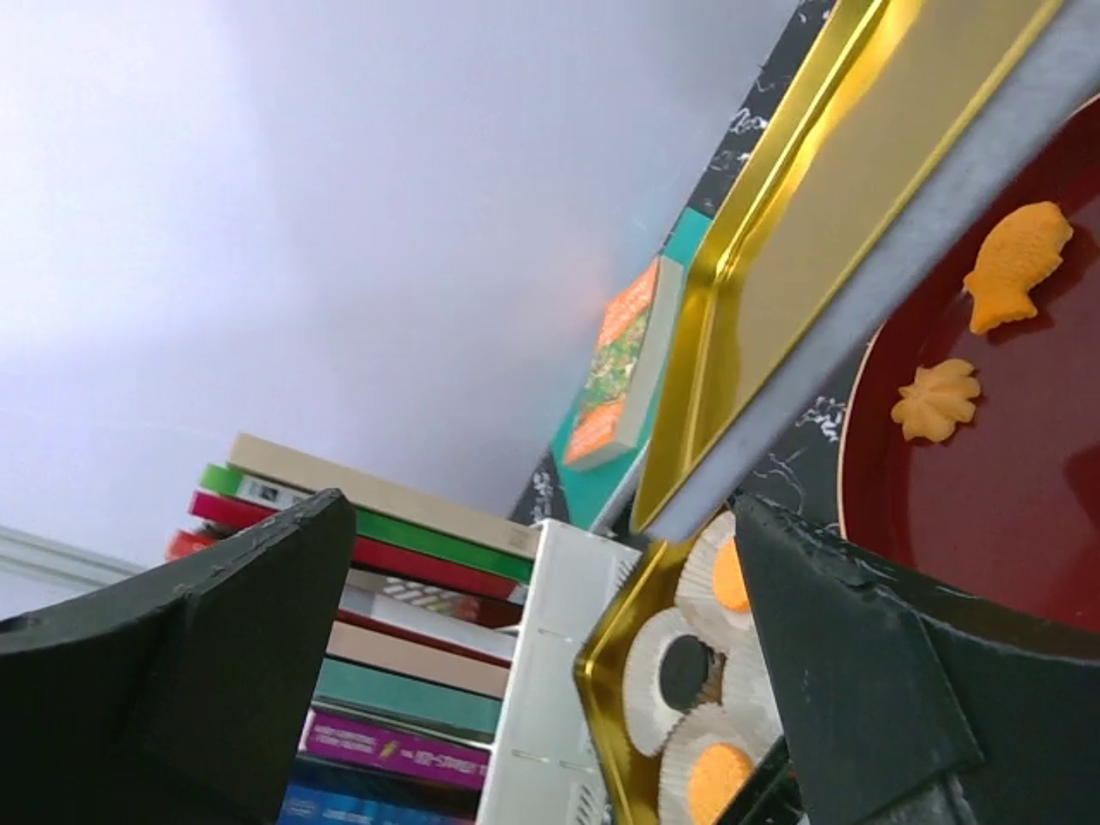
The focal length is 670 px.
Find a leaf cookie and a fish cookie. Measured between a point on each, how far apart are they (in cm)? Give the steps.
Leaf cookie: at (939, 399), depth ≈ 32.4 cm
Fish cookie: at (1013, 256), depth ≈ 31.1 cm
Difference across the image ≈ 7.2 cm
Depth difference = 32.4 - 31.1 = 1.3 cm
Straight-line distance = √(difference across the image² + depth difference²) = √(7.2² + 1.3²) = 7.3 cm
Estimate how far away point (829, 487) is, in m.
0.386
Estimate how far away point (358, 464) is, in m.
0.795
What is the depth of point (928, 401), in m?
0.328
